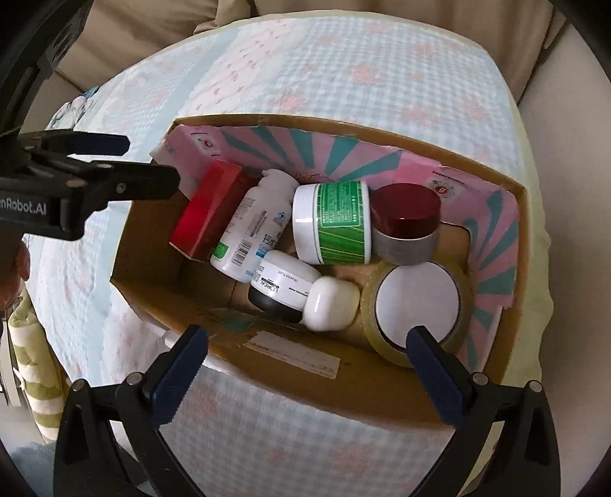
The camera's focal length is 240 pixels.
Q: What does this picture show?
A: It shows a robot gripper above a cardboard box filled with small containers and other items.
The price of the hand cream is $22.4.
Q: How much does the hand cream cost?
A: $22.4
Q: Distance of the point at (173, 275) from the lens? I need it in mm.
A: 233
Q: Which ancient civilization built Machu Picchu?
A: The Inca civilization built Machu Picchu in the 15th century.
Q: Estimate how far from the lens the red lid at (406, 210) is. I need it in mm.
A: 145
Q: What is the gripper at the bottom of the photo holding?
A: Nothing; its jaws are open.
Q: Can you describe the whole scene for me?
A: An open cardboard box with a pink and teal patterned lining sits on a pale checked and floral cloth. Inside are several jars and bottles, a red box and a roll of tape. Dark gripper parts reach in from the edges of the view.
